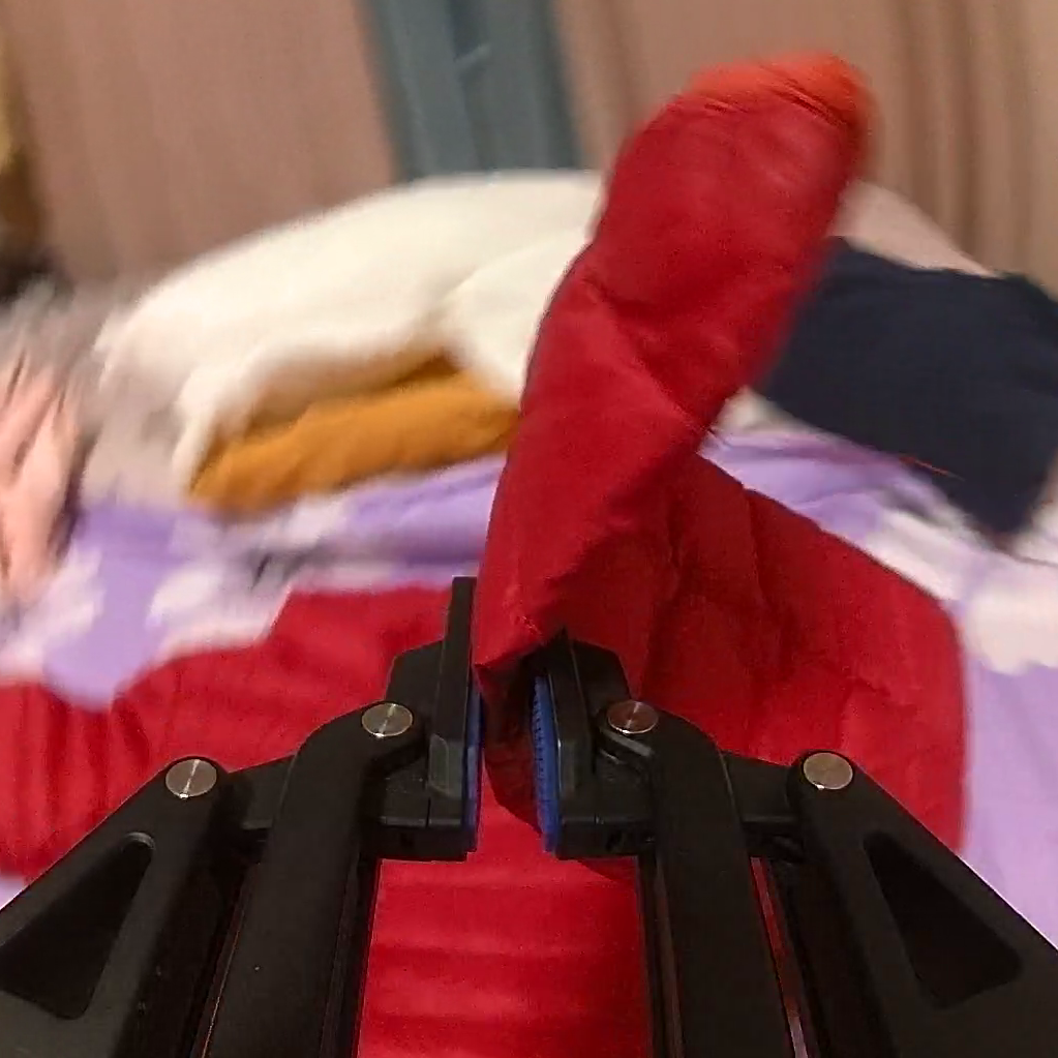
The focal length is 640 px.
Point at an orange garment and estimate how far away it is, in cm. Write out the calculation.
Pixel: (435, 420)
Edges: (338, 398), (361, 481)
Span in the image = √((361 - 338)² + (481 - 398)²) = 86 px
True span ≈ 7.7 cm
Distance = focal length × true span / span in the image = 640 × 7.7 / 86 = 57.3 cm
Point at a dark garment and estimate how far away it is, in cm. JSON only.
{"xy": [941, 369], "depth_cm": 39.1}
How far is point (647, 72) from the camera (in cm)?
103.2
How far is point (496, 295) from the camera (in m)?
0.551
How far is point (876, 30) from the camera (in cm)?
88.0
